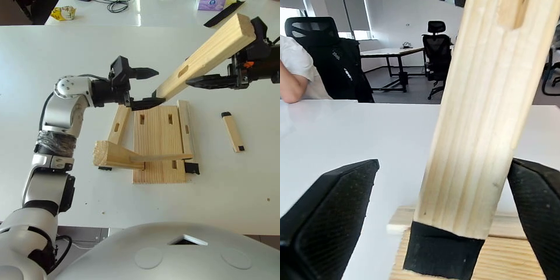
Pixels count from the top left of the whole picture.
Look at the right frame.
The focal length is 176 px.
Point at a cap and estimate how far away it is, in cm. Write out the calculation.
Position in the image: (438, 250)
Edges: (407, 244), (475, 263)
Apparent size = √((475 − 407)² + (263 − 244)²) = 71 px
Actual size ≈ 3.8 cm
Distance = focal length × actual size / apparent size = 176 × 3.8 / 71 = 9.4 cm
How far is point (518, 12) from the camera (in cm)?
8.3
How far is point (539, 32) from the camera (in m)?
0.08
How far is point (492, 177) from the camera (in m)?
0.09
